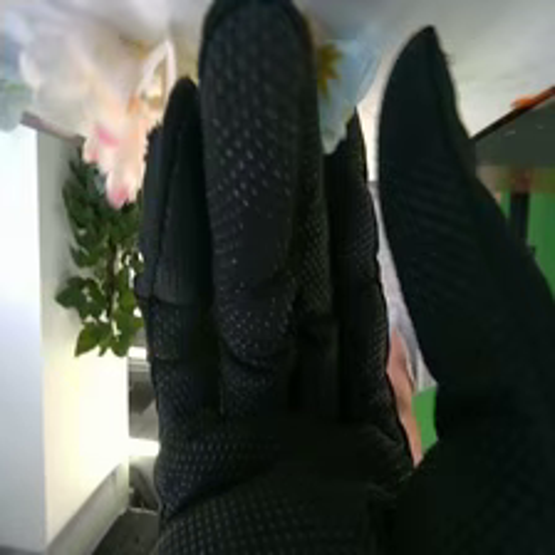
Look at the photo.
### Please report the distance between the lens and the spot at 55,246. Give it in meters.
1.87

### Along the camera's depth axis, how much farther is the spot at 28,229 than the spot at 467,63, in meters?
1.70

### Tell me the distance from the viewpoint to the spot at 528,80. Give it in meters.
0.11

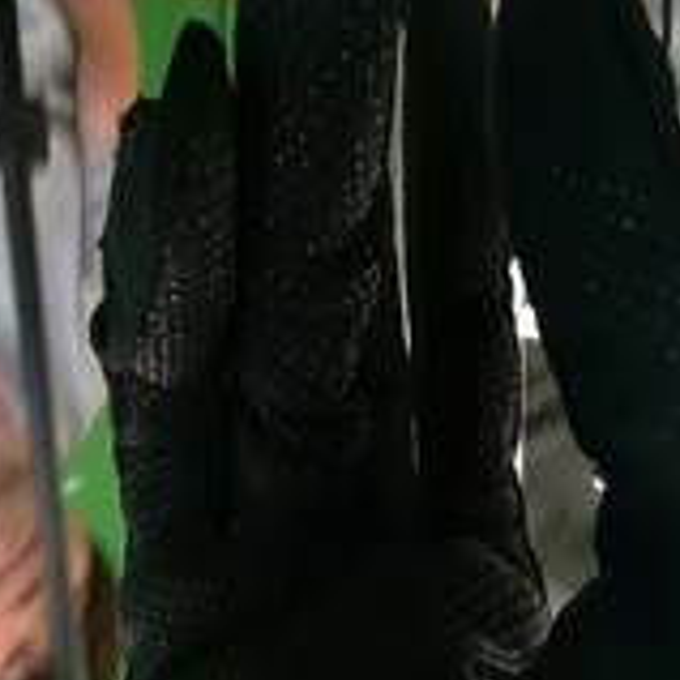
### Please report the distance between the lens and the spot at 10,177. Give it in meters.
0.32

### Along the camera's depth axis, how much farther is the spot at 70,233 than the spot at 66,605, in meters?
0.31

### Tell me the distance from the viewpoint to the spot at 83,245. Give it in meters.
0.69

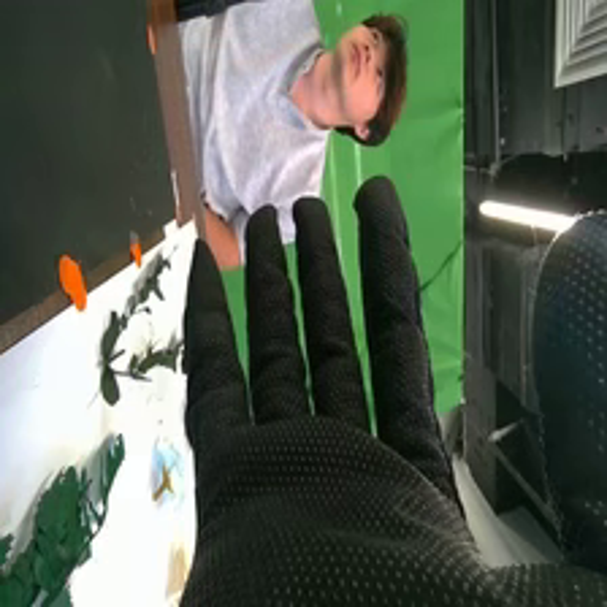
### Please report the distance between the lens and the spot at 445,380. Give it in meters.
1.50

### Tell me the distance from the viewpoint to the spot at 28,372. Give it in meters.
0.15

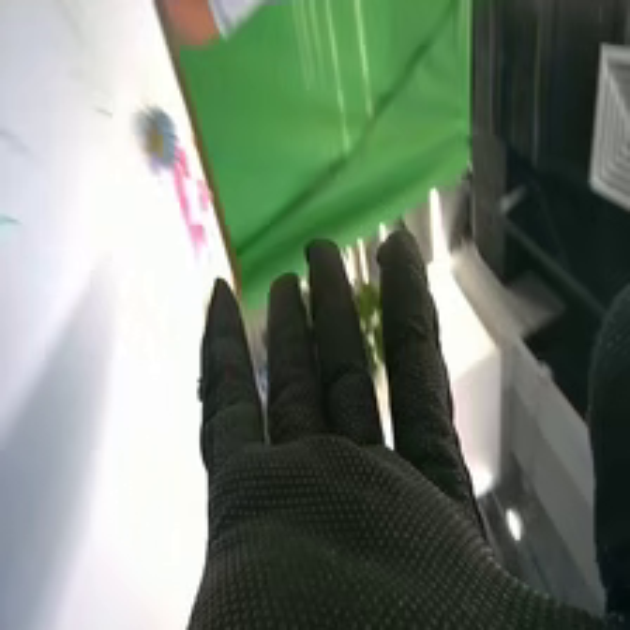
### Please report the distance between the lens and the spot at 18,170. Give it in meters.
0.16

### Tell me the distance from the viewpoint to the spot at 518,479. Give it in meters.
2.91

